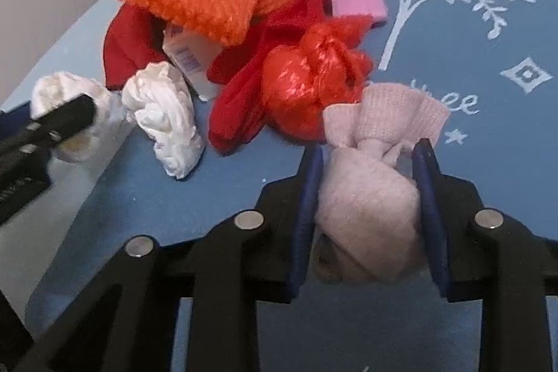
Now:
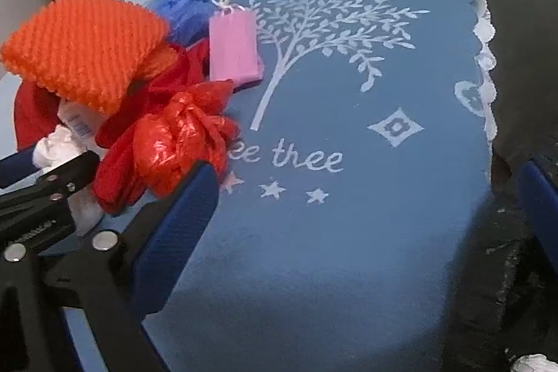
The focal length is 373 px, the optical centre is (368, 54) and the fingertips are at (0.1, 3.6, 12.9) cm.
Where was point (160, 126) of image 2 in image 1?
[297, 57]
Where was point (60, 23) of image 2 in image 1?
out of view
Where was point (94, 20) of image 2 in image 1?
out of view
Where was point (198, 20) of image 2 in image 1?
out of view
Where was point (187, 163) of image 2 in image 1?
[328, 97]
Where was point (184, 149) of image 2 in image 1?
[326, 82]
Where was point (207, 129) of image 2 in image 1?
[349, 63]
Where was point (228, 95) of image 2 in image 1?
[365, 31]
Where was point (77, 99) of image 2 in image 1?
[197, 27]
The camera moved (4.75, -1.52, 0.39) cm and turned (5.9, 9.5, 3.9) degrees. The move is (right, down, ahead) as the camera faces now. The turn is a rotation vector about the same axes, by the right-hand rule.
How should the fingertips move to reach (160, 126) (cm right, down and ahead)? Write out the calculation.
In image 1: (297, 57)
Lens distortion: too large to triangulate
Depth ≈ 18.3 cm
Right of the camera ≈ -11.7 cm
Down from the camera ≈ 4.0 cm
From the fingertips = (right, down, depth) - fingertips = (-11.7, 4.0, 18.3) - (0.1, 3.6, 12.9) = (-11.8, 0.4, 5.4) cm
Between the fingers? no
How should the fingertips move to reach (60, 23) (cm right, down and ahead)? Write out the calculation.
In image 1: out of view, so can't triangulate
Depth ≈ 18.8 cm
Right of the camera ≈ -21.0 cm
Down from the camera ≈ -2.1 cm
From the fingertips = (right, down, depth) - fingertips = (-21.0, -2.1, 18.8) - (0.1, 3.6, 12.9) = (-21.1, -5.7, 5.9) cm
Between the fingers? no
